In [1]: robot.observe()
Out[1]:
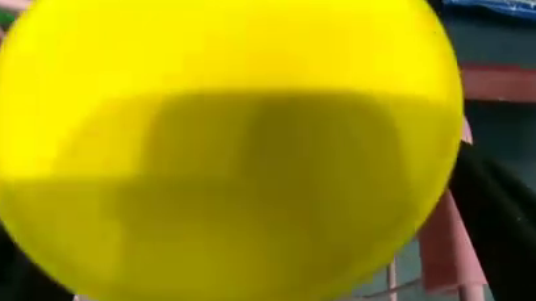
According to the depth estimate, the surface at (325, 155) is 6 cm from the camera.
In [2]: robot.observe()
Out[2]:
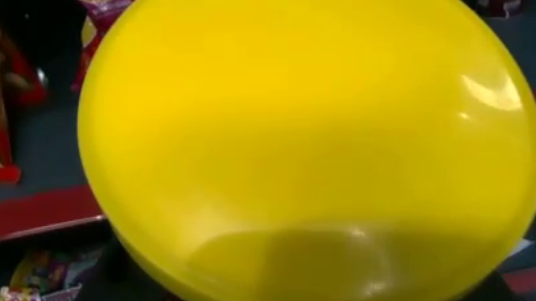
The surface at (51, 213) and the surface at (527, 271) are 76 cm apart.
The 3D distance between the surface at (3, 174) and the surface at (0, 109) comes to 9 cm.
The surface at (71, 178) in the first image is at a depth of 6 cm.
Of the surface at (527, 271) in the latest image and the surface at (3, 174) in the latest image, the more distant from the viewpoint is the surface at (527, 271) in the latest image.
